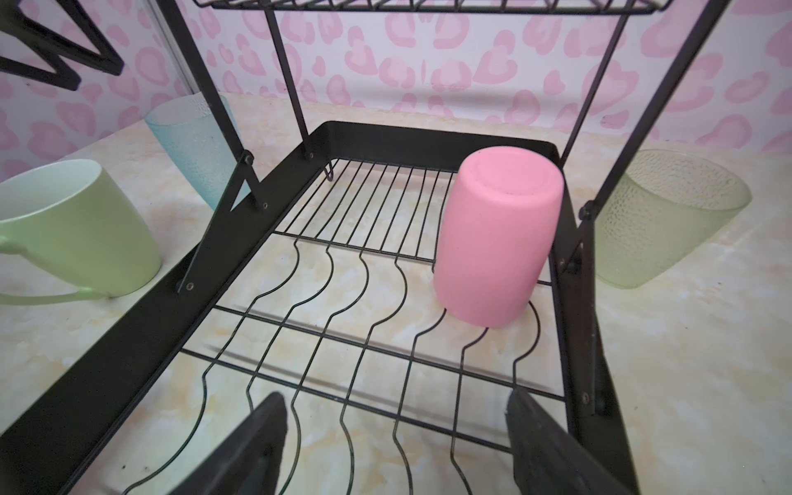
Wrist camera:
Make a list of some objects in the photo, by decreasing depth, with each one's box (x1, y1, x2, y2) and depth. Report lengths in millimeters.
- clear blue glass: [145, 93, 250, 210], 270 mm
- black metal dish rack: [0, 0, 729, 494], 207 mm
- clear green glass: [595, 150, 752, 288], 190 mm
- pink cup: [434, 146, 564, 328], 153 mm

